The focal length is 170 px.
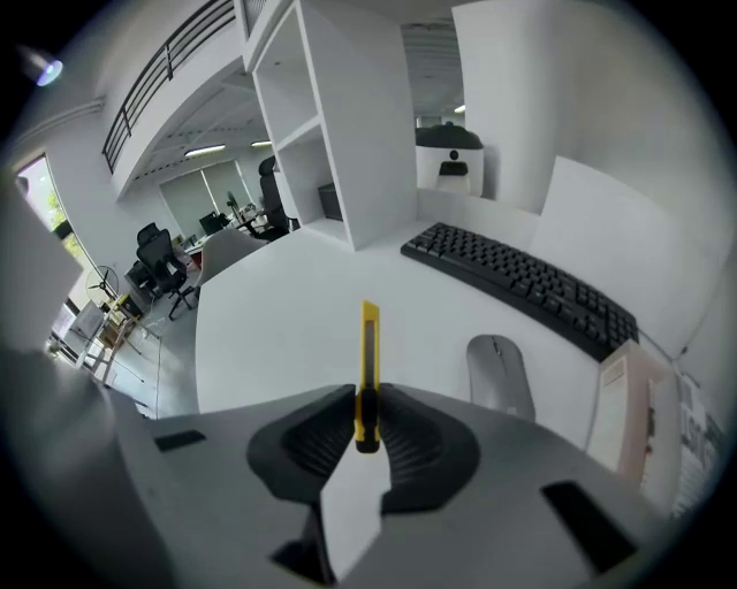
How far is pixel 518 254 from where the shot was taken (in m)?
0.246

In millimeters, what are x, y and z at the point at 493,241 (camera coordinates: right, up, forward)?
(231, 106, 279)

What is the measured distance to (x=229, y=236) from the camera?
0.881 m

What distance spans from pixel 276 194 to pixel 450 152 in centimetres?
140.3

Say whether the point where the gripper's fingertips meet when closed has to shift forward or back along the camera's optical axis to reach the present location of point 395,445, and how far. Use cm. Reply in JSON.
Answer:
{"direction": "back", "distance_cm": 2.4}

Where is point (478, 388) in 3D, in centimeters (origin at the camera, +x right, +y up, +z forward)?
(9.7, -8.2, 13.2)

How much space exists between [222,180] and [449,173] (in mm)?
5851

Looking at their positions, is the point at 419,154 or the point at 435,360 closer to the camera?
the point at 435,360

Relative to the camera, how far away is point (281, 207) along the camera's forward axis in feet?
4.048

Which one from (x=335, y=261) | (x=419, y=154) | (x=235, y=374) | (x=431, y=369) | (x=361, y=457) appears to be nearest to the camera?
(x=361, y=457)

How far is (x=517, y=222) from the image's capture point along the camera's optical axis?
259mm

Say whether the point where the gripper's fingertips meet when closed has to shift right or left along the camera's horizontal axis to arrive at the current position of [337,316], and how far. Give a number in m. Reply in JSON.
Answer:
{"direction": "left", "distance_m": 0.037}

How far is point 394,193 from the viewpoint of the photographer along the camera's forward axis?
0.346 metres

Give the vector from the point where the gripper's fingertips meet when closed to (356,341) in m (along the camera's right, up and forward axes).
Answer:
(-0.009, 0.000, 0.100)

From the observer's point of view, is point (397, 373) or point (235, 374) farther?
point (235, 374)

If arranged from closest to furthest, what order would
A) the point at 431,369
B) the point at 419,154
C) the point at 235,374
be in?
1. the point at 431,369
2. the point at 235,374
3. the point at 419,154

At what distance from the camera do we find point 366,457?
0.118 m

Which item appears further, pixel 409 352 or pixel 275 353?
pixel 275 353

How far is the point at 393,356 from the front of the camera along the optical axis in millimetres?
185

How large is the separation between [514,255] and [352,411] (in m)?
0.330

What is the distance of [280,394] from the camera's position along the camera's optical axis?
0.553 ft

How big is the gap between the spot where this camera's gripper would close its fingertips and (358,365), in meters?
0.080

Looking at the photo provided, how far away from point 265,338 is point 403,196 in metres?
0.398

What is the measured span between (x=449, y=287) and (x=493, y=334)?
0.305ft

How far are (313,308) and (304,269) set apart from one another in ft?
0.404

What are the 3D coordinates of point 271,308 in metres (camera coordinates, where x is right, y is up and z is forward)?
(-0.167, -0.019, 0.274)

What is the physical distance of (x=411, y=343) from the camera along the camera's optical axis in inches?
7.58
